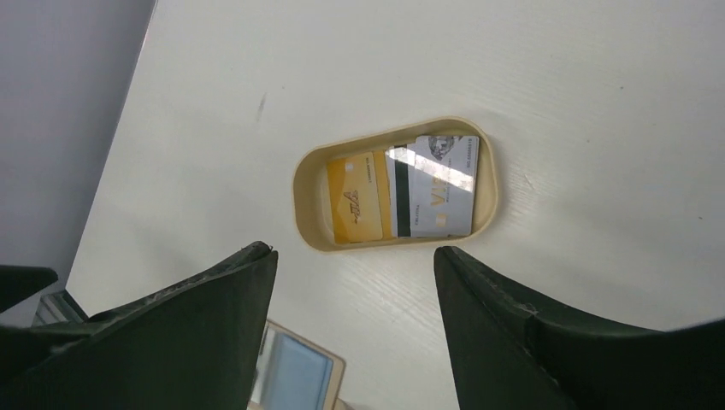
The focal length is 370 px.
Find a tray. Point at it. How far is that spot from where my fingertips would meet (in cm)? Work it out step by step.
Where the fingertips would meet: pixel (353, 248), depth ≈ 14.9 cm
Tray: pixel (310, 196), depth ≈ 37.8 cm
Ahead = object depth - fingertip depth = 37.8 - 14.9 = 22.9 cm
Right of the fingertips ≈ -4.7 cm
Down from the fingertips ≈ -2.6 cm
Total distance = √(ahead² + right² + down²) = √(22.9² + (-4.7)² + (-2.6)²) = 23.5 cm
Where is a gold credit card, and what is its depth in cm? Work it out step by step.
Location: (353, 183)
Edges: (350, 156), (360, 241)
Span in the image = √((360 - 350)² + (241 - 156)²) = 86 px
Actual span ≈ 8.4 cm
Distance = focal length · actual span / span in the image = 370 · 8.4 / 86 = 36.1 cm
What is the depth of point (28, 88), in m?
0.515
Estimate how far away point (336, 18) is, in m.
0.393
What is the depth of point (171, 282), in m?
0.499
